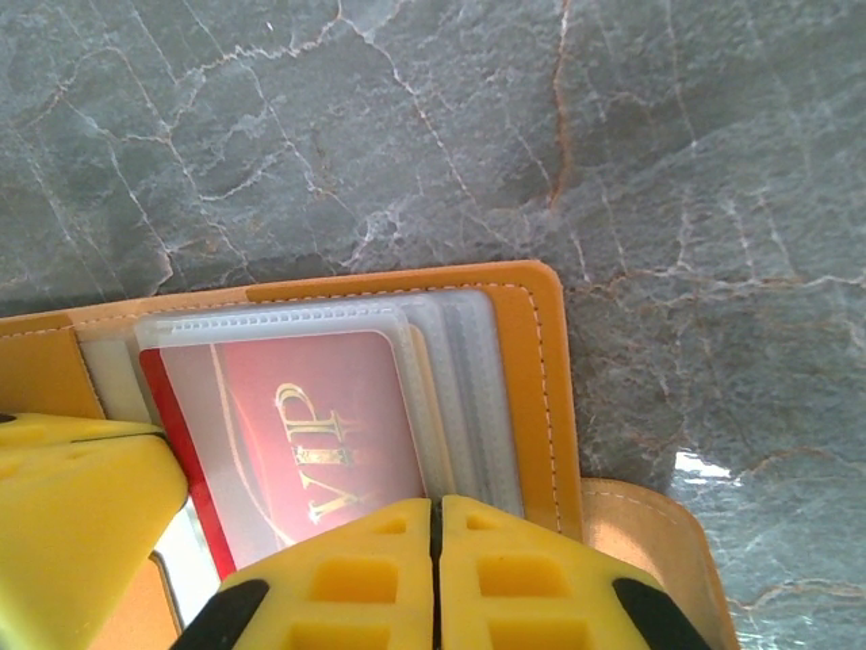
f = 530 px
end effector lateral offset to the red card located at (303,435) ... 2.5 centimetres to the left
axial distance tip to the red card located at (303,435) ... 1.0 centimetres
tool-frame up/down offset to the red card located at (303,435) ... 1.1 centimetres up
